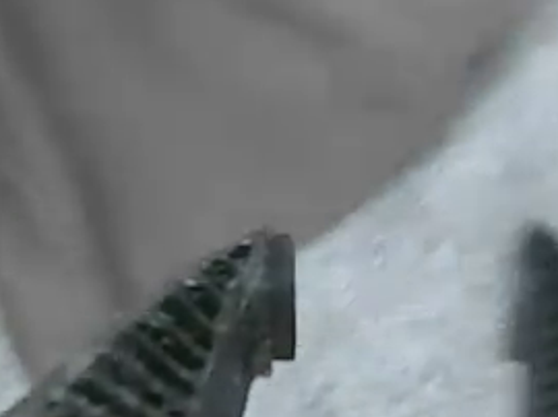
**So how far away from us is the surface at (379, 279) in this picture? Give it in cm.**
~20.0 centimeters

**how far between the surface at (550, 23) and the surface at (379, 279)
Give it in cm.**
~6.5 centimeters

**Tell me how far into the scene the surface at (242, 327) sits, measured from the camera. Give it in cm.**
~11.8 centimeters

**Can you tell how far the surface at (509, 170) is from the camera? Give it in cm.**
~19.5 centimeters

**I want to know how far the surface at (120, 139) is from the camera. Give it in cm.**
~19.5 centimeters

**The surface at (335, 149) — depth? Give it in cm.**
~19.5 centimeters

